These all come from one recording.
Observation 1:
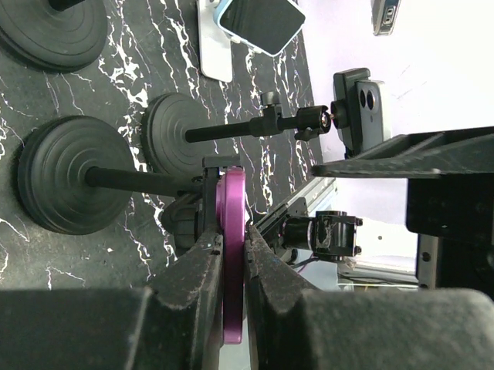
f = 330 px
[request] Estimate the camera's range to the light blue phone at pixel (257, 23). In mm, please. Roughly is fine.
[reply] 433 mm
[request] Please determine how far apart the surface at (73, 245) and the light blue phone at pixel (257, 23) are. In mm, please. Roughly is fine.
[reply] 345 mm
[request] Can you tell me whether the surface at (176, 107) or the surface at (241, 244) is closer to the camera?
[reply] The surface at (241, 244)
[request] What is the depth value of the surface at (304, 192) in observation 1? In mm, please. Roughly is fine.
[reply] 736 mm
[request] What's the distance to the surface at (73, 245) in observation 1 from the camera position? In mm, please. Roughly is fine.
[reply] 314 mm
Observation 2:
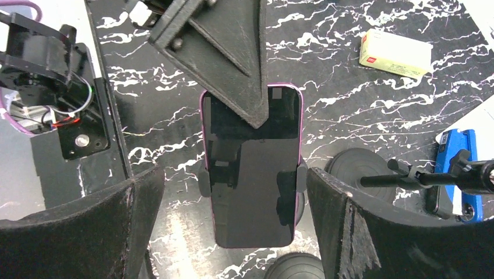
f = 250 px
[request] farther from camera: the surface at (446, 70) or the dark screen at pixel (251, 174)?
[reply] The surface at (446, 70)
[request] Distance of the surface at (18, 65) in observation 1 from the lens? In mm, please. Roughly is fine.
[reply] 278 mm
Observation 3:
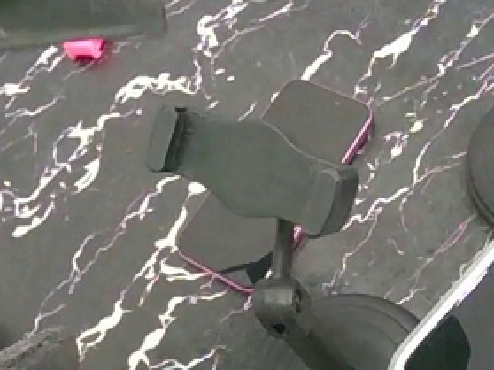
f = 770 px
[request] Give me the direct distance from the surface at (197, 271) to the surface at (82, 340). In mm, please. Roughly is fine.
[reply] 85 mm
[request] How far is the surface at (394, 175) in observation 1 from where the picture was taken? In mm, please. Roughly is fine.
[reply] 159 mm
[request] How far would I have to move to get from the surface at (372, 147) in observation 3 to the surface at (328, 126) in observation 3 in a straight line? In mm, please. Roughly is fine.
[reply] 33 mm
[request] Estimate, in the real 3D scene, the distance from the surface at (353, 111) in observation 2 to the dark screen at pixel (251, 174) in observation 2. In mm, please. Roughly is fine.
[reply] 318 mm
